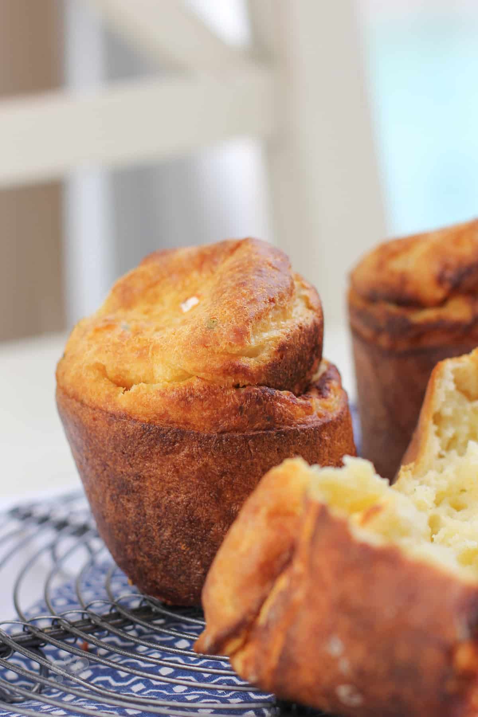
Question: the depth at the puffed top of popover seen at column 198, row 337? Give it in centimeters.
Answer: 30

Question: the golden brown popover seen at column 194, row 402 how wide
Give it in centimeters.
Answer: 7

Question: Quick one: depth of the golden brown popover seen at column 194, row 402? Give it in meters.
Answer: 0.30

